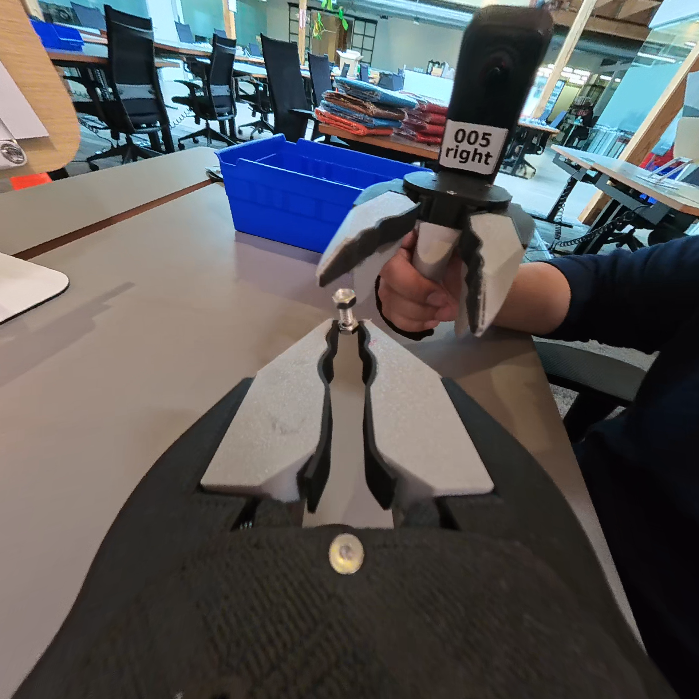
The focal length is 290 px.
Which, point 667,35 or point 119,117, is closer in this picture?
point 119,117

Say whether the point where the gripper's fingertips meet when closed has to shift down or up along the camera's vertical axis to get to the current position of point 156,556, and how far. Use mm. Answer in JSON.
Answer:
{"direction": "down", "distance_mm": 52}

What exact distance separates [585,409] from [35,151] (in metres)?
0.724

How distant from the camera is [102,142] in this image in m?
2.985

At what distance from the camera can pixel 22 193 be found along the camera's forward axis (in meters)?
0.428

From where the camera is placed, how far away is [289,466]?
68mm

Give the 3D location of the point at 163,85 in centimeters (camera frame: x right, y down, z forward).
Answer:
(-230.1, -326.0, 362.4)

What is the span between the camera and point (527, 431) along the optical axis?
0.261m

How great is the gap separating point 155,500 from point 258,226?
0.440 meters

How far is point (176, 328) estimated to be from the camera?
283 millimetres

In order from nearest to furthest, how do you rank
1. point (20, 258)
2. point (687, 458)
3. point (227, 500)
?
point (227, 500) < point (687, 458) < point (20, 258)

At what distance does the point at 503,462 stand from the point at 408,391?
0.102 feet

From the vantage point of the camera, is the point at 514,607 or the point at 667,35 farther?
the point at 667,35

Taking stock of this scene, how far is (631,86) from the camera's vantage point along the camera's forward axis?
4.407m

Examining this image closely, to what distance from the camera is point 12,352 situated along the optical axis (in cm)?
23.6

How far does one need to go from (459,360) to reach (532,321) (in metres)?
0.104

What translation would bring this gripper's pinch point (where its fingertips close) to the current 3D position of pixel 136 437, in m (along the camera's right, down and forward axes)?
(-0.147, 0.076, 0.051)

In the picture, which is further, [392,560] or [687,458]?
[687,458]

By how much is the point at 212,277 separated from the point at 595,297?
1.430ft

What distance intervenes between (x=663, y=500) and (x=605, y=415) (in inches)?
11.26

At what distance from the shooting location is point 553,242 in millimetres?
2911

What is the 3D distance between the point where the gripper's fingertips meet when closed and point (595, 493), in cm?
31.9

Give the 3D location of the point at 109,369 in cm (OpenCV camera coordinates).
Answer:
(-19.6, 1.6, 24.0)

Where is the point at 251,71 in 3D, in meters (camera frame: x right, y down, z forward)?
(-1.167, -3.303, 3.489)

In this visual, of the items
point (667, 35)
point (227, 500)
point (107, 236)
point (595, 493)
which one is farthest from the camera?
point (667, 35)

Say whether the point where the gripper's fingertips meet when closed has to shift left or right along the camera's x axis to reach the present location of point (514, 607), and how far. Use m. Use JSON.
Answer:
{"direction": "right", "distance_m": 0.025}

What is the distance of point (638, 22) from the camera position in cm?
490.1
